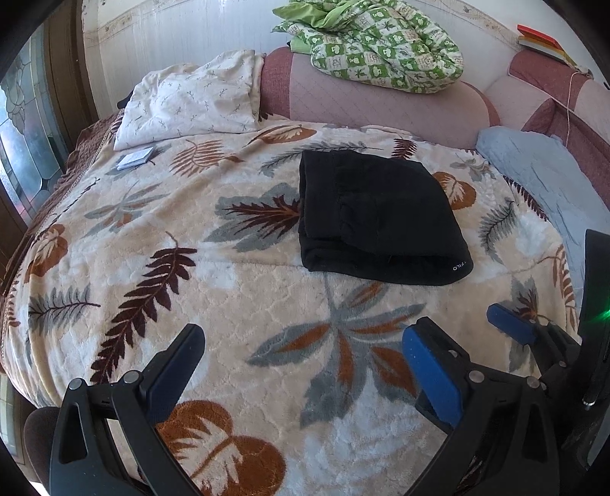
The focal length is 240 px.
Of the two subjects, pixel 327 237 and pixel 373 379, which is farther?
pixel 327 237

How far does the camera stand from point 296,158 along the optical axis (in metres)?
0.395

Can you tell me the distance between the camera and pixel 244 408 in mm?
153

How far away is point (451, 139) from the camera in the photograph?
53.1 centimetres

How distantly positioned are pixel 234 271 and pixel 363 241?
0.435 ft

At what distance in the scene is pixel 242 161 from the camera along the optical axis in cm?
38.5

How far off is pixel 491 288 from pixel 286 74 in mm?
644

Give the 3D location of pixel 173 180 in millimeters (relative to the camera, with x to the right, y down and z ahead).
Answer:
(-222, -130, 341)

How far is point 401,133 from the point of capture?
53.6 cm

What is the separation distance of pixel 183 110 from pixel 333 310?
0.542m

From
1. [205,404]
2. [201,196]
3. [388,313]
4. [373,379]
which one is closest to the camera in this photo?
[205,404]

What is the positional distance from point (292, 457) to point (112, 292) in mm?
242

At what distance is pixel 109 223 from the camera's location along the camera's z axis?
0.273 metres

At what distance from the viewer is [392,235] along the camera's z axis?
0.700 feet

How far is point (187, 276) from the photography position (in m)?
0.227

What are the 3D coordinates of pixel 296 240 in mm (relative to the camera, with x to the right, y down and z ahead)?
(-9, -18, 269)

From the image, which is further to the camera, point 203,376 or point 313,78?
point 313,78

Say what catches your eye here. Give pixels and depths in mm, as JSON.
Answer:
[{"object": "leaf blanket", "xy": [228, 305], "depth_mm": 211}]
